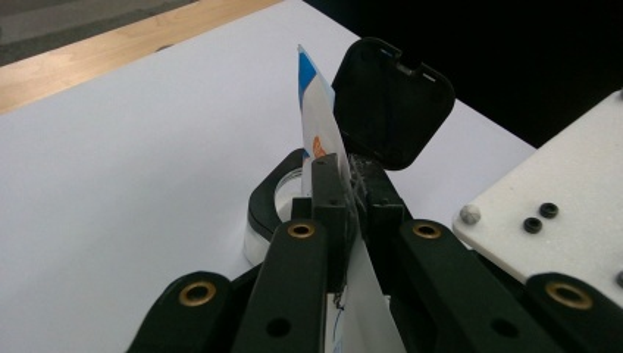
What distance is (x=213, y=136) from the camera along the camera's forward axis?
12.71 inches

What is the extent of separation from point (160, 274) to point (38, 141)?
16.7 centimetres

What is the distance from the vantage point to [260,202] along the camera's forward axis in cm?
20.0

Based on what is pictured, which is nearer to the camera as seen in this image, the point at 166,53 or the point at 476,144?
the point at 166,53

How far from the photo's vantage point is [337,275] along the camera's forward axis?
85mm

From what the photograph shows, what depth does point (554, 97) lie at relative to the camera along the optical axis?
1.655 ft

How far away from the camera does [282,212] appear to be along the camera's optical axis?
203 millimetres

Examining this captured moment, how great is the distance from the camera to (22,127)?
0.281 m

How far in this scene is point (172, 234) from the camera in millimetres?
257

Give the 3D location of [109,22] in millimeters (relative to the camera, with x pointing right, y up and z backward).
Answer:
(-867, 660, -1356)

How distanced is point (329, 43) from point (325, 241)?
44.5cm

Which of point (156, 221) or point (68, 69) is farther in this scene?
point (68, 69)

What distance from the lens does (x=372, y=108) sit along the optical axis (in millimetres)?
211

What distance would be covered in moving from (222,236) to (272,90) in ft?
0.633

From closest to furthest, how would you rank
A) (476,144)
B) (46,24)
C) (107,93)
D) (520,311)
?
(520,311) → (107,93) → (476,144) → (46,24)

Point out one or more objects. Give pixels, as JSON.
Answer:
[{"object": "clear jar", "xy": [268, 200]}]

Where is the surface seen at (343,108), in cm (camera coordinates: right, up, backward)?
(2.2, 4.8, -22.2)

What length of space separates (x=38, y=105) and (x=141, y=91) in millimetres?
89
